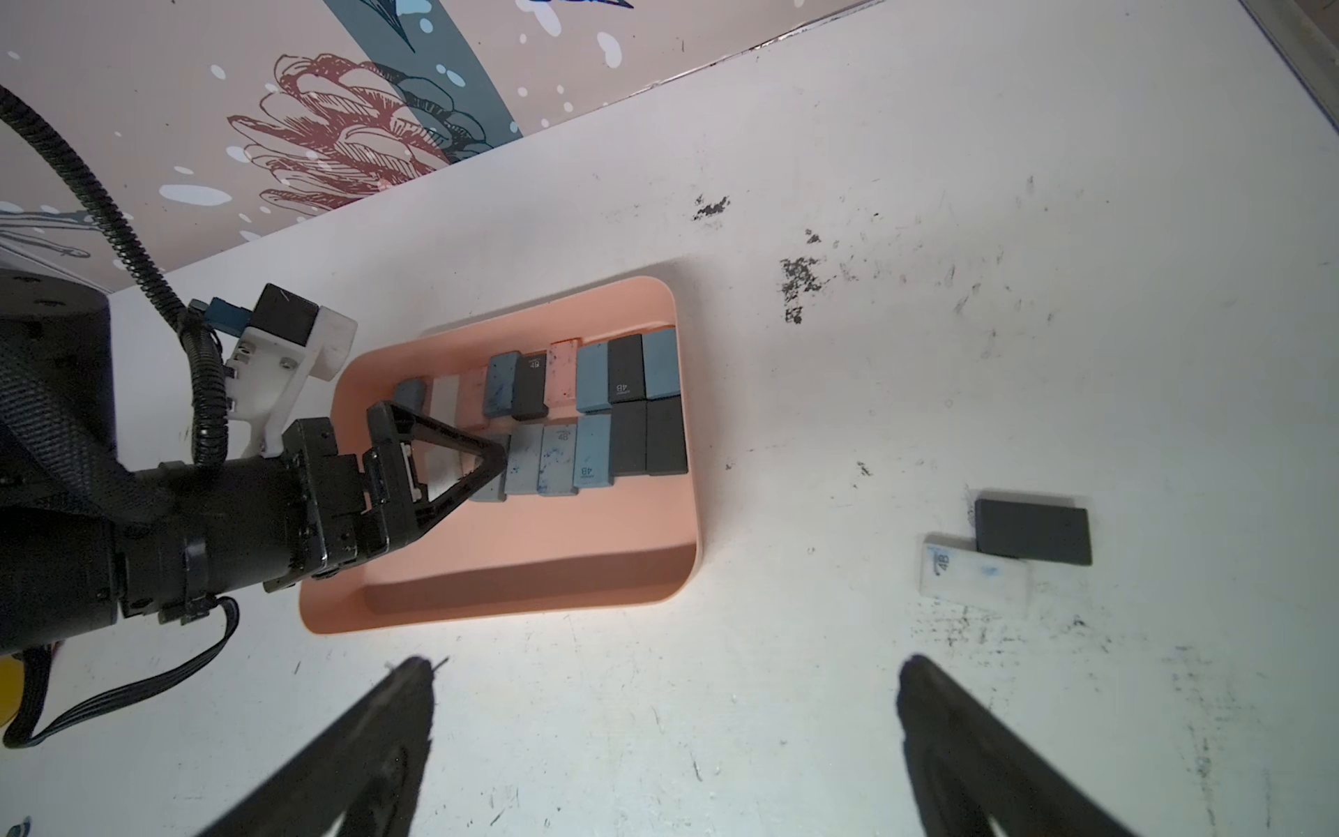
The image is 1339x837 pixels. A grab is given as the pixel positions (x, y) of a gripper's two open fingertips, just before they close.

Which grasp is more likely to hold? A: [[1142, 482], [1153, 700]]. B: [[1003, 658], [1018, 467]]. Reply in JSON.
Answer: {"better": "B", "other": "misses"}

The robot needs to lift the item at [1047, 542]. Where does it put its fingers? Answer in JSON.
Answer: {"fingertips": [[997, 479], [1001, 644]]}

